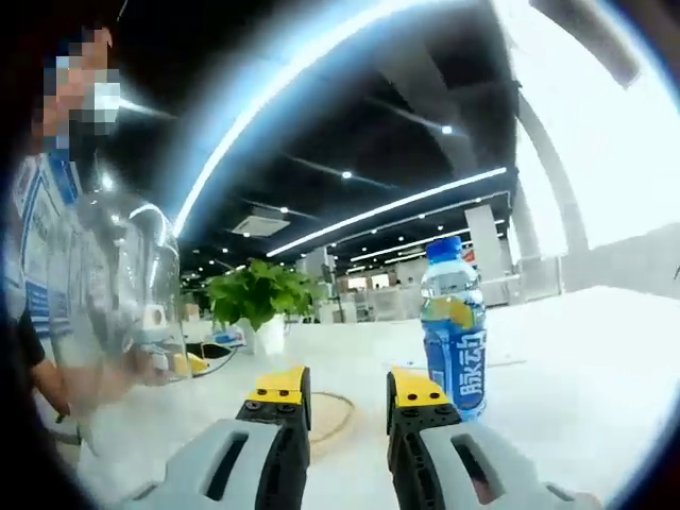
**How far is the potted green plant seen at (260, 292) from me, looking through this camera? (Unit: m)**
0.61 m.

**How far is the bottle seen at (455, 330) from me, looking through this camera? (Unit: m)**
0.19 m.

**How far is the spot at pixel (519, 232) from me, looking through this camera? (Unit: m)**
3.93 m.

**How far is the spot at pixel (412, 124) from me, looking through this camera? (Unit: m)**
2.39 m.

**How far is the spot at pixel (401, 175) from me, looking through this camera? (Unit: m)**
3.42 m.

